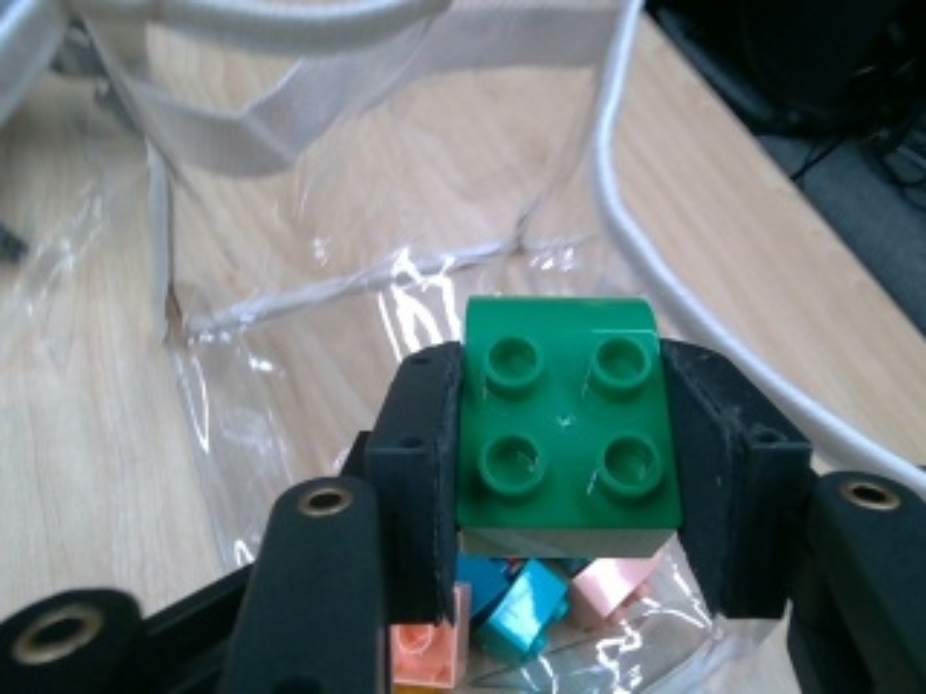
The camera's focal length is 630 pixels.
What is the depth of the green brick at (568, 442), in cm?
9.6
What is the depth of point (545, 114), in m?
0.455
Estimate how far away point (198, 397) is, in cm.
29.2
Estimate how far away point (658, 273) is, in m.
0.124
